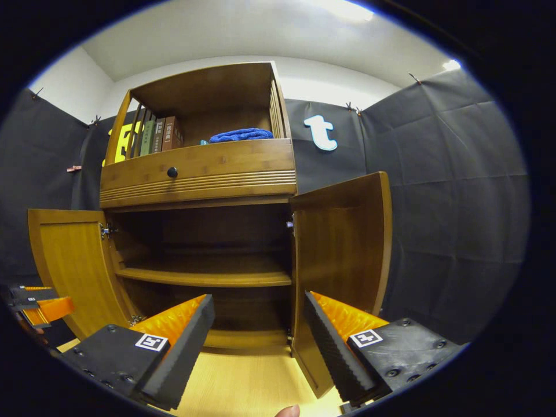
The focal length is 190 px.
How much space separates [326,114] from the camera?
3.517ft

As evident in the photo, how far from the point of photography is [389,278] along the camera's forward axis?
877mm

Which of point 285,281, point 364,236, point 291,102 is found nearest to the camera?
point 364,236

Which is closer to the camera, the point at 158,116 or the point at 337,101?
the point at 158,116

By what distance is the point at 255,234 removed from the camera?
751mm

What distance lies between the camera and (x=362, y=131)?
3.698 ft

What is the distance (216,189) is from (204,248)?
0.45 m

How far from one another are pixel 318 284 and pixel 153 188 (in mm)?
423

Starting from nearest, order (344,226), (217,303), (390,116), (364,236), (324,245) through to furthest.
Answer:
(364,236) → (344,226) → (324,245) → (217,303) → (390,116)

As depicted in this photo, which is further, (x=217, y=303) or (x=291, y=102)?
(x=291, y=102)

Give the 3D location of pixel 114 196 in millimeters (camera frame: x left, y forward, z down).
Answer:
(434, 353, -41)

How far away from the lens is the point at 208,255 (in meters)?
0.66

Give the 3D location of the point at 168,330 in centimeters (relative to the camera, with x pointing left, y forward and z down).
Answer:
(6.1, 7.2, 8.2)

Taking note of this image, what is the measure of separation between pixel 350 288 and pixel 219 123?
0.86 m

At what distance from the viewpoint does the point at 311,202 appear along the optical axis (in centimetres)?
30.4

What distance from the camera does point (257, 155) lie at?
0.39m

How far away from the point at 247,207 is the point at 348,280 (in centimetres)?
60.1

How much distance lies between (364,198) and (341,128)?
1.15m

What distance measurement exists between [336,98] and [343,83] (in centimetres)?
31.4

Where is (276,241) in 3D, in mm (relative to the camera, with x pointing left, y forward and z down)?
(4, 764, 158)

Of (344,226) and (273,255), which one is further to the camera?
(273,255)

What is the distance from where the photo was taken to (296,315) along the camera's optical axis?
396 mm

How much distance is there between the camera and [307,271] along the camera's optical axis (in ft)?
1.11
